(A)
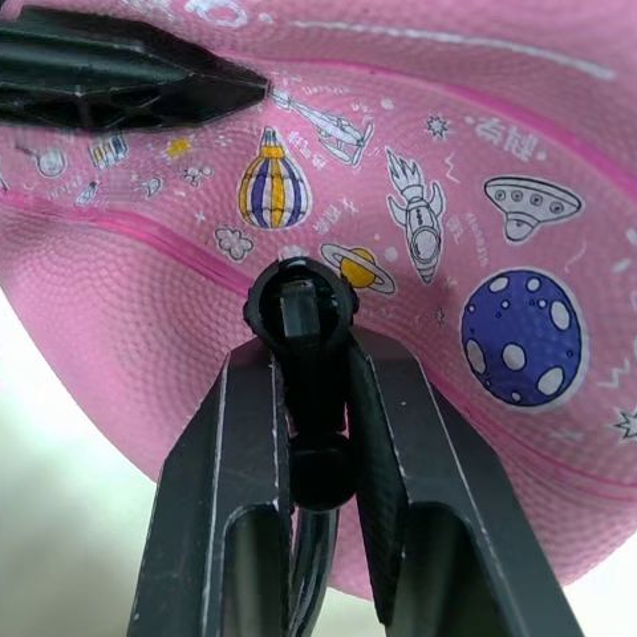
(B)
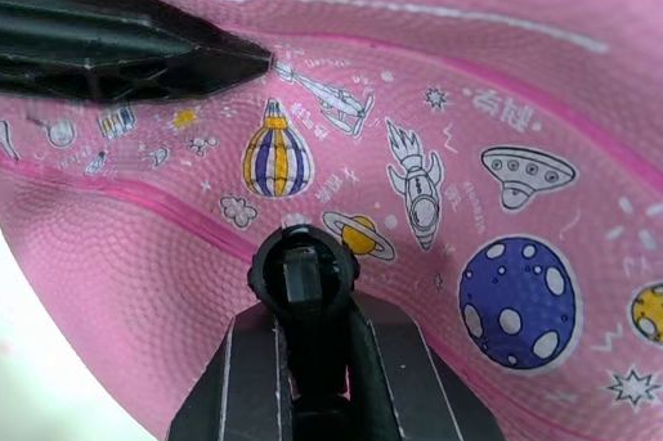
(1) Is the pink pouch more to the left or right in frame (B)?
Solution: Right
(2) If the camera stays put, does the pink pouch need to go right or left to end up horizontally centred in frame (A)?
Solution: Left
